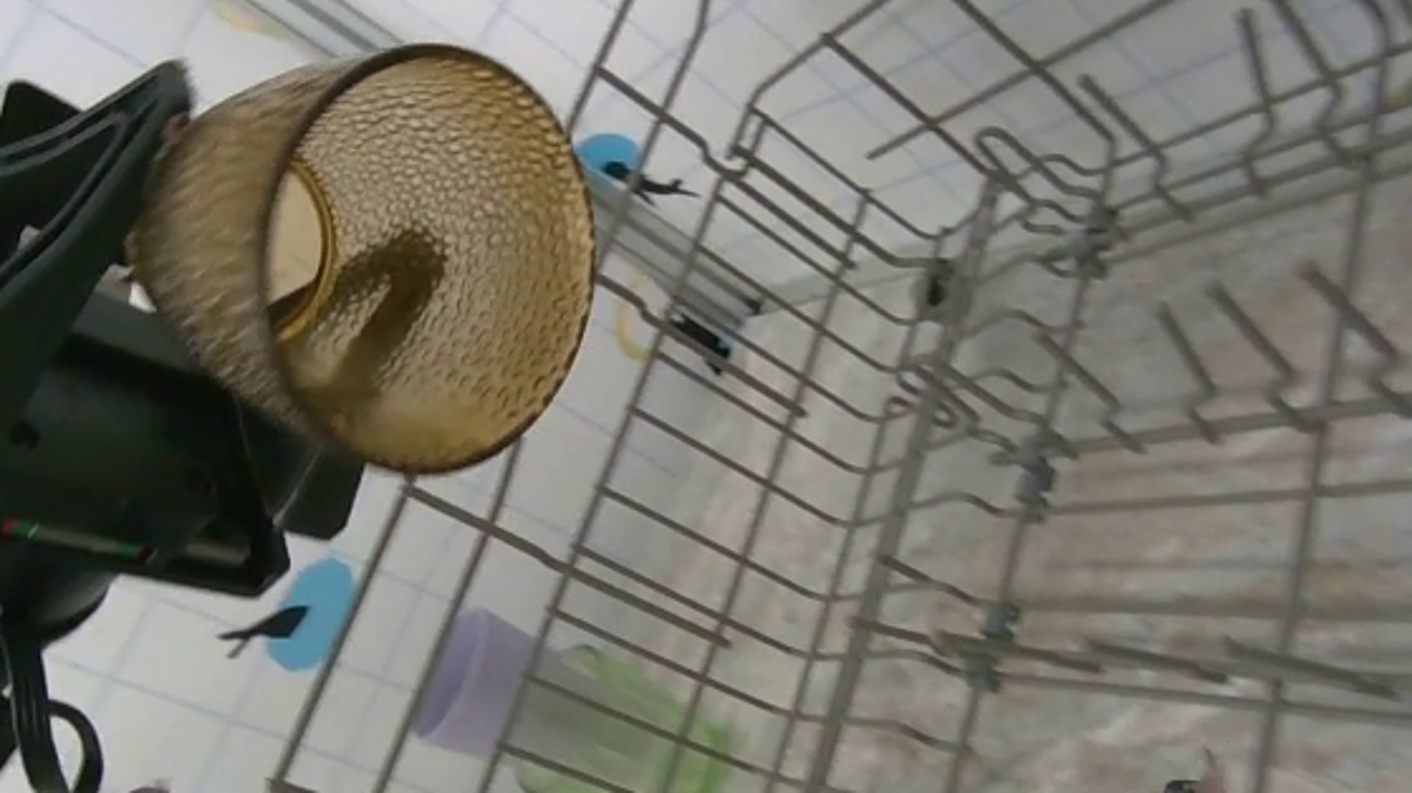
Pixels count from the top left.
Moving from the pale green cup located at (622,743) to the amber cup located at (370,251), does the horizontal pixel coordinate increase?
No
Consider two claims. First: the pale green cup located at (622,743) is farther from the lens than the amber cup located at (370,251). Second: the amber cup located at (370,251) is farther from the lens than the pale green cup located at (622,743). Which one is correct, the first claim or the second claim?
The first claim
To bring the camera into contact with one of the pale green cup located at (622,743) or the amber cup located at (370,251), which needs more travel?
The pale green cup
In this photo, which edge of the amber cup located at (370,251) faces toward the pale green cup located at (622,743): left or right?
Right
